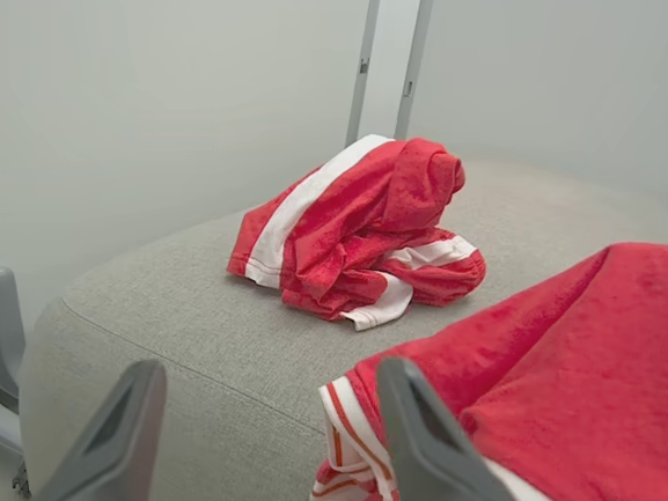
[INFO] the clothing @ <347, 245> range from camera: 44.5 cm
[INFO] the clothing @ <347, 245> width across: 17.6 cm
